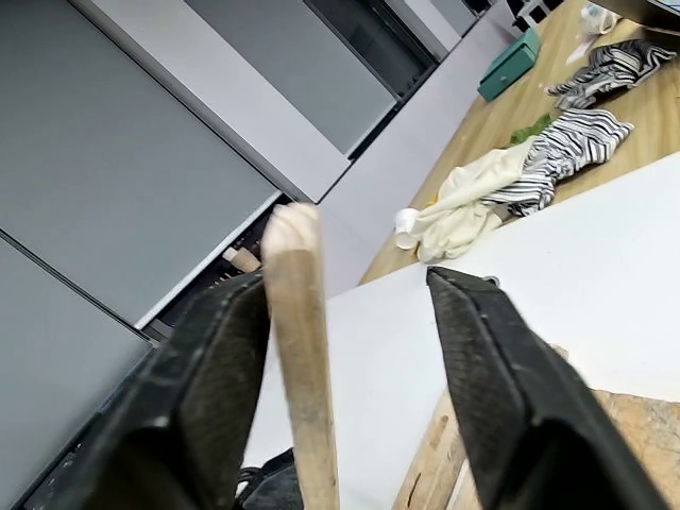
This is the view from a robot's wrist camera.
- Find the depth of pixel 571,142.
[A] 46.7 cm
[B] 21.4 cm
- A
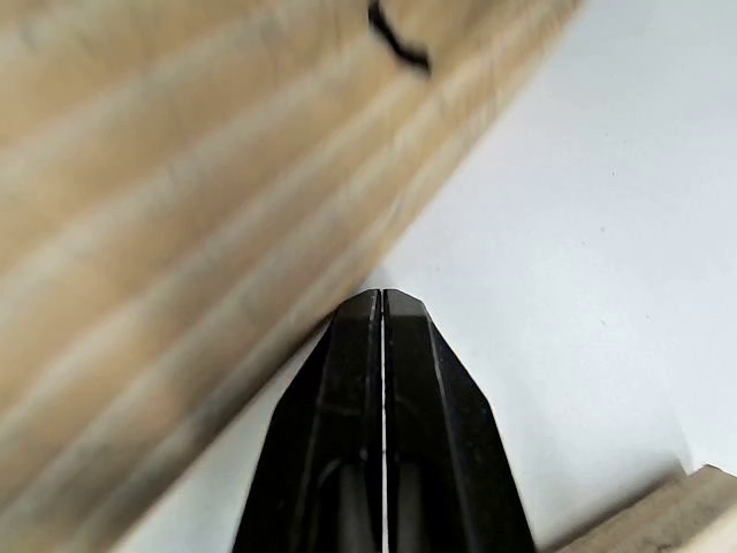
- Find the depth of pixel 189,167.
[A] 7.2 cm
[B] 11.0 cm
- A
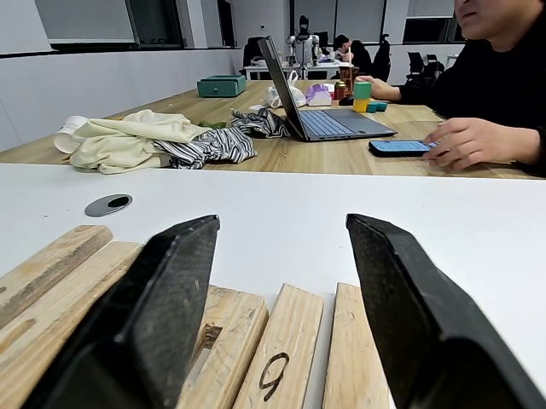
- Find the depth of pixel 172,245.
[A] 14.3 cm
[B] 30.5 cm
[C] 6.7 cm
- C
